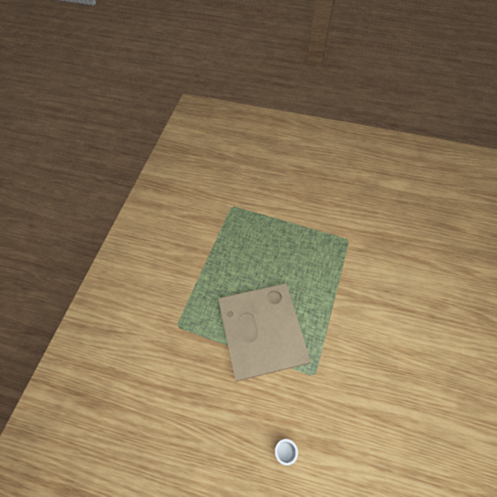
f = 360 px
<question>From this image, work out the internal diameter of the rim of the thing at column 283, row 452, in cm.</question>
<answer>Approx. 3.1cm</answer>
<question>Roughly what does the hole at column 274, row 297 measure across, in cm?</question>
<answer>Approx. 3.1cm</answer>
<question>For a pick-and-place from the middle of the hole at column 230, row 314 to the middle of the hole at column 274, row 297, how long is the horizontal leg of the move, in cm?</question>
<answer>Approx. 9.9cm</answer>
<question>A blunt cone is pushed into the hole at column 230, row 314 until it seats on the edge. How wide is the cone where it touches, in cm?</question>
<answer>Approx. 1.3cm</answer>
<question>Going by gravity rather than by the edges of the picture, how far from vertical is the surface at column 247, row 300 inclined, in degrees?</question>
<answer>Approx. 90°</answer>
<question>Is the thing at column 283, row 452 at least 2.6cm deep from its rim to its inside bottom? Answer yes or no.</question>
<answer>Yes</answer>
